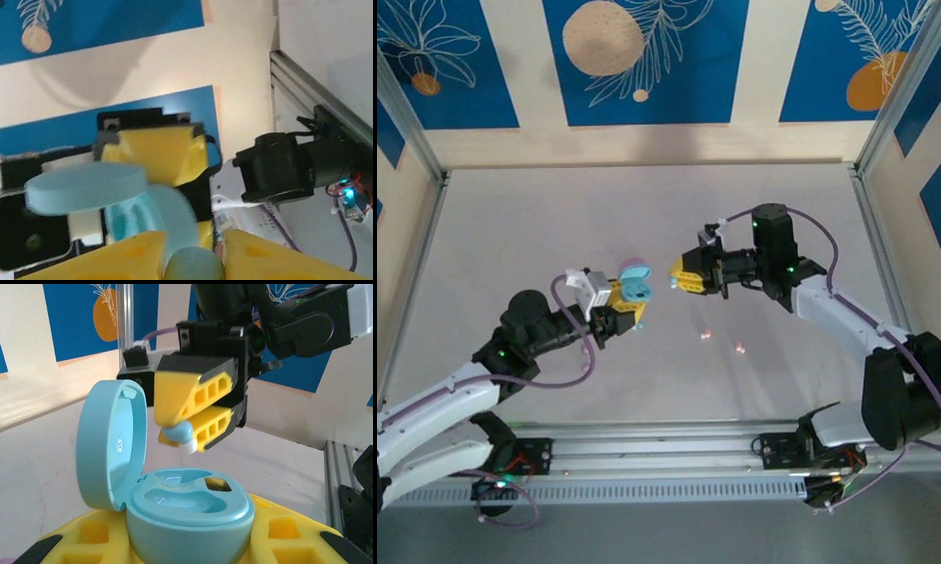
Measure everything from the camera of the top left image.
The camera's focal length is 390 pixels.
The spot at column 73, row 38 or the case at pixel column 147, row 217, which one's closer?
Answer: Should be the case at pixel column 147, row 217.
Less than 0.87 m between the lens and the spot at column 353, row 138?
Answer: yes
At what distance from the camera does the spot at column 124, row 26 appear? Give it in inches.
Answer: Roughly 27.4 in from the viewpoint.
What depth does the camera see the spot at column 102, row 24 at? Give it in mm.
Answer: Depth: 689 mm.
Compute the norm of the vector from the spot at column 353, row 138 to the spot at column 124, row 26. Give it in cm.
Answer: Somewhere around 43.6 cm.
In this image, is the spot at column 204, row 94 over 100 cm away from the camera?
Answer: no
